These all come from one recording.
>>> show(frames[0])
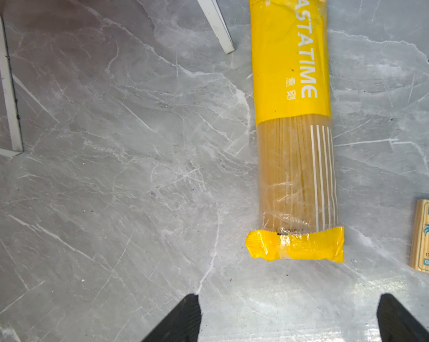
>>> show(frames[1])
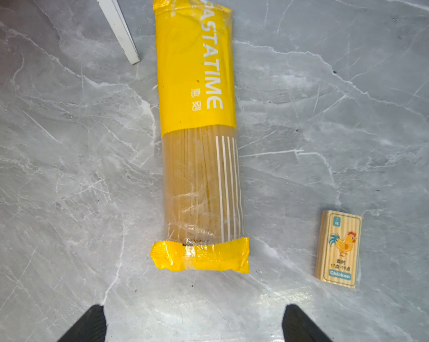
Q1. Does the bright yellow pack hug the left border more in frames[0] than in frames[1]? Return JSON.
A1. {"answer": "no"}

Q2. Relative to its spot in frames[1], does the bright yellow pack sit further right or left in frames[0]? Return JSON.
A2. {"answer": "right"}

